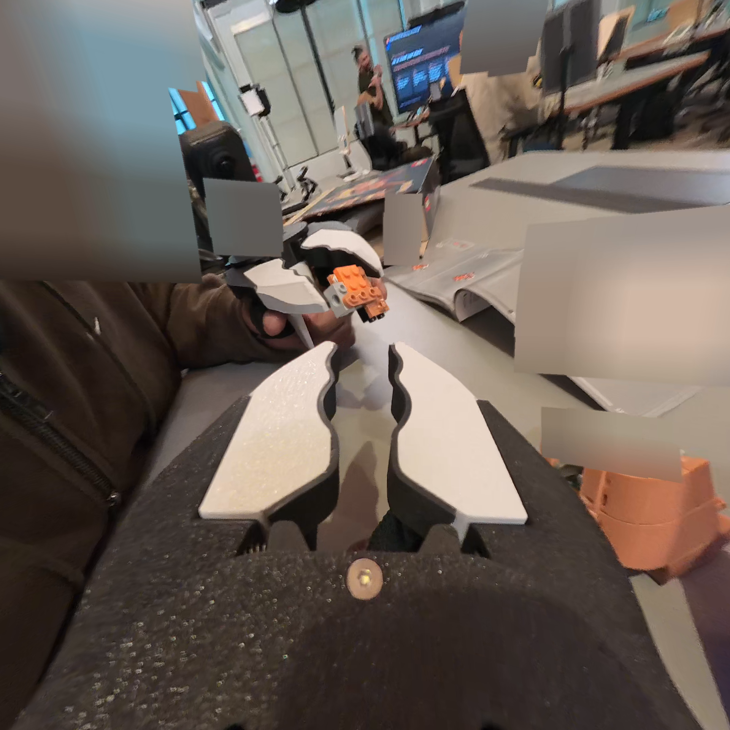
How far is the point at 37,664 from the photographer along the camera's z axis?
0.16m

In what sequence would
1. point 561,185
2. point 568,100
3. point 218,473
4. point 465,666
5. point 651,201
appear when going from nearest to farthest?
point 465,666 → point 218,473 → point 651,201 → point 561,185 → point 568,100

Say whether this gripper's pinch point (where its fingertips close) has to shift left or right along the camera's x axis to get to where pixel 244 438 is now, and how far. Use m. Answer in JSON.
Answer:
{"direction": "left", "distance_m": 0.031}

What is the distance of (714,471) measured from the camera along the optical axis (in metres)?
0.14

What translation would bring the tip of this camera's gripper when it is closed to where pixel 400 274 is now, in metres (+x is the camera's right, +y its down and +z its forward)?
(0.049, -0.114, 0.270)

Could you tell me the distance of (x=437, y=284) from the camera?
34.5cm

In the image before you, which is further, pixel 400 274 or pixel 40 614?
pixel 400 274

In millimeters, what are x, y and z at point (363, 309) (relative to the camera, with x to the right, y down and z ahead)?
(-1, -31, 172)

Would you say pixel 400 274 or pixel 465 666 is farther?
pixel 400 274

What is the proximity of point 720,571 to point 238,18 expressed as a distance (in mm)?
7416

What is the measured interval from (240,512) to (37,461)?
211 mm

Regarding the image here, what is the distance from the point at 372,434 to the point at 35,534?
0.20m

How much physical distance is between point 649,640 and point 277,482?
0.228 feet

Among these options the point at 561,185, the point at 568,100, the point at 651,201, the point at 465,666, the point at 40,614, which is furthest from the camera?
the point at 568,100

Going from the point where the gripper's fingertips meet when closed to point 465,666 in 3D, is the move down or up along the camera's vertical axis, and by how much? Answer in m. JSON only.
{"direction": "down", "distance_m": 0.049}

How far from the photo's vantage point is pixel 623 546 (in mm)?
116

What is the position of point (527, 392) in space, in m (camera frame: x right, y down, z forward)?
(0.113, 0.019, 0.212)

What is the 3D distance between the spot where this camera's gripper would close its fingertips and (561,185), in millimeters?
550

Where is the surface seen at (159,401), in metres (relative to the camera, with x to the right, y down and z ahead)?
(-0.219, 0.039, 0.327)

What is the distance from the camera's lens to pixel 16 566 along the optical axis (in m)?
0.16

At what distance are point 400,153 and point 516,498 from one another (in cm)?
470.7

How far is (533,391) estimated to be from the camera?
21.0 cm

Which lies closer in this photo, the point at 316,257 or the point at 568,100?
the point at 316,257

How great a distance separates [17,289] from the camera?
0.710 ft

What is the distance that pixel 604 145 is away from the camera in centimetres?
341.6

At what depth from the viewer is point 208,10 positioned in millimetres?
4443
